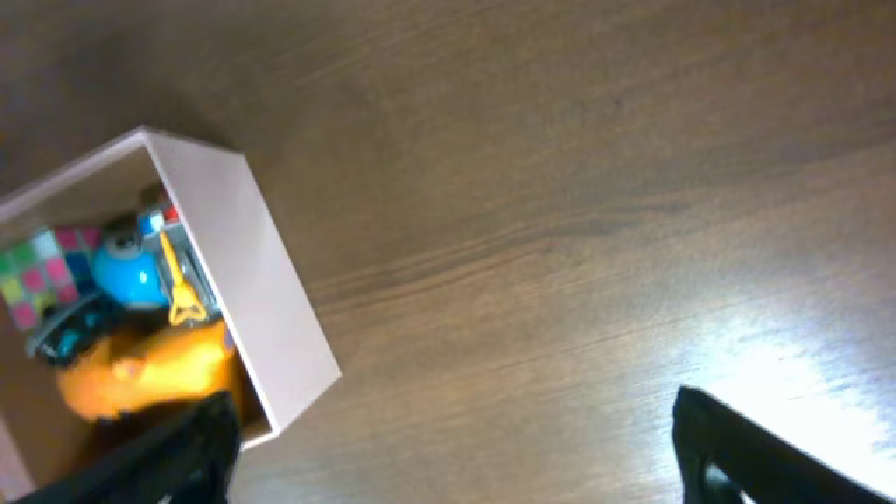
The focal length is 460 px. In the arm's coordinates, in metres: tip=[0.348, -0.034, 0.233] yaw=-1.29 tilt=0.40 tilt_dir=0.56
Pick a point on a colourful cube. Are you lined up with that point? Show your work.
Colourful cube: pixel (45, 265)
Spot straight below the gripper: (483, 282)
Error right in the picture ≈ -0.298 m
Error up in the picture ≈ 0.014 m
Picture right, in the arm's axes = (cos(yaw), sin(yaw)) = (cos(-1.29), sin(-1.29)) = (0.277, -0.961)
Picture up, in the arm's axes = (-sin(yaw), cos(yaw)) = (0.961, 0.277)
Move = error right × picture right + error up × picture up = -0.298 × (0.277, -0.961) + 0.014 × (0.961, 0.277) = (-0.069, 0.290) m
Target = tip + move = (0.348, -0.034) + (-0.069, 0.290) = (0.279, 0.256) m
Distance to move = √((-0.069)² + 0.290²) = 0.298 m
Lined up (within 0.02 m)? 0.298 ≥ 0.02, so no
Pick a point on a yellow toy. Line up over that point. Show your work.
Yellow toy: pixel (135, 373)
Spot straight below the gripper: (483, 282)
Error right in the picture ≈ -0.227 m
Error up in the picture ≈ -0.056 m
Picture right, in the arm's axes = (cos(yaw), sin(yaw)) = (cos(-1.29), sin(-1.29)) = (0.277, -0.961)
Picture up, in the arm's axes = (-sin(yaw), cos(yaw)) = (0.961, 0.277)
Move = error right × picture right + error up × picture up = -0.227 × (0.277, -0.961) + (-0.056) × (0.961, 0.277) = (-0.117, 0.203) m
Target = tip + move = (0.348, -0.034) + (-0.117, 0.203) = (0.231, 0.169) m
Distance to move = √((-0.117)² + 0.203²) = 0.234 m
Already lined up (within 0.02 m)? 0.234 ≥ 0.02, so no
